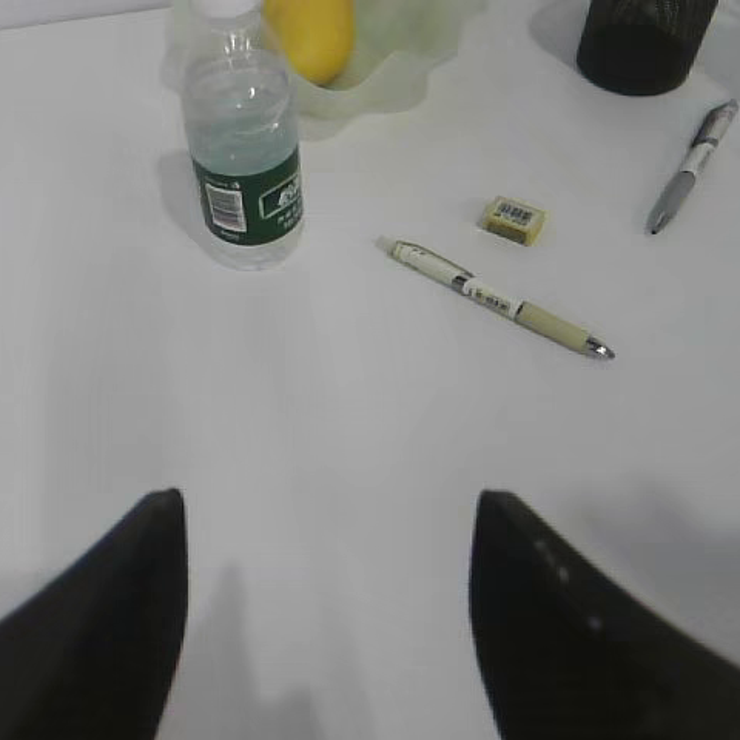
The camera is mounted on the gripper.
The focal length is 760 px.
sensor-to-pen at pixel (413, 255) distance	45.0 cm
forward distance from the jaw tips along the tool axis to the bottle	28.4 cm
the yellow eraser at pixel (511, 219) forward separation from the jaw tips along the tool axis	35.3 cm
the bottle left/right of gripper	left
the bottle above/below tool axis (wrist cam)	up by 5.0 cm
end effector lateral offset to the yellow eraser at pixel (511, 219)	right by 11.5 cm
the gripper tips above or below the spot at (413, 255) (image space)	below
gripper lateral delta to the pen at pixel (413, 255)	right by 5.7 cm
